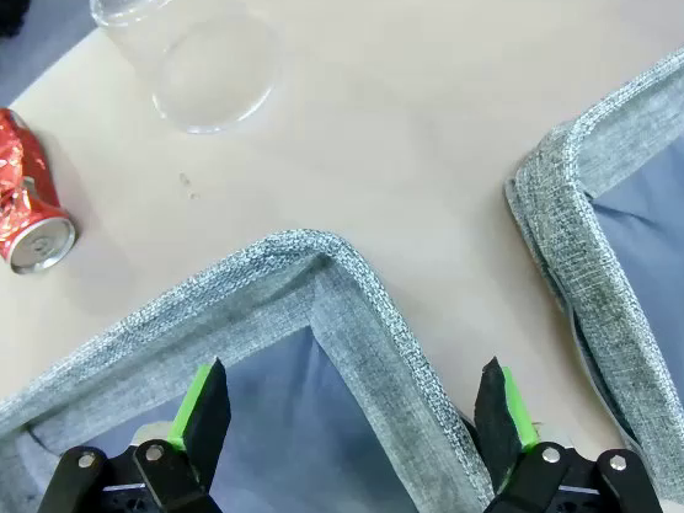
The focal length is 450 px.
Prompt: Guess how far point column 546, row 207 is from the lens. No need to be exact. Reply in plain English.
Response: Point column 546, row 207 lies at roughly 0.18 m from the camera.

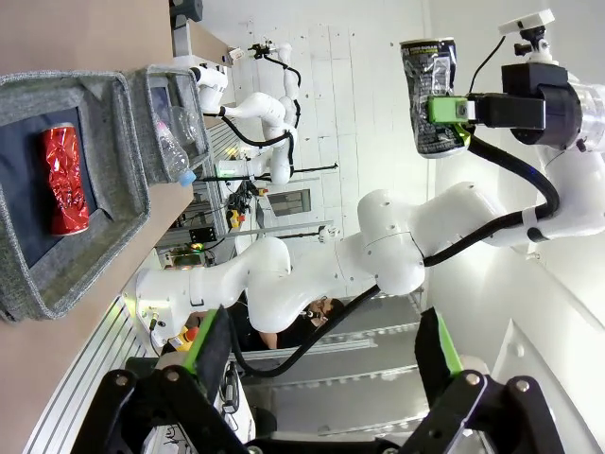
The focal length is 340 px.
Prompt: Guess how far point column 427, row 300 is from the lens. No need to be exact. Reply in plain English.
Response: Point column 427, row 300 lies at roughly 3.94 m from the camera.

